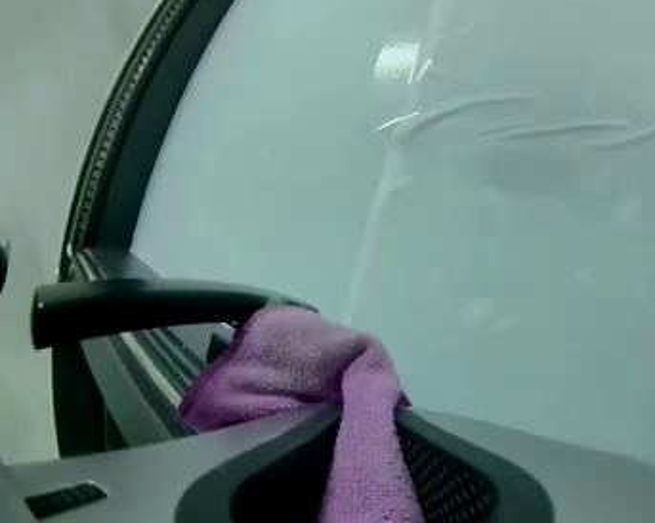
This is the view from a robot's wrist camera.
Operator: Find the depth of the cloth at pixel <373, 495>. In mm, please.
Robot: It's about 72 millimeters away.
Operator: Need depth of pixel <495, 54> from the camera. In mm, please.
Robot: Its depth is about 145 millimeters.
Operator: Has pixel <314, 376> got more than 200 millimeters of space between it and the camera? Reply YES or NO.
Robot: NO
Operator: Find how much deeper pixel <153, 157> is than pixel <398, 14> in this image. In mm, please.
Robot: Close to 209 millimeters.
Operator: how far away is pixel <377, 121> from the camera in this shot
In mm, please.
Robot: Roughly 191 millimeters.
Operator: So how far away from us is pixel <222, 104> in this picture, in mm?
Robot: It's about 321 millimeters away.
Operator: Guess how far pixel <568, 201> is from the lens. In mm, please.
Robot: Approximately 116 millimeters.
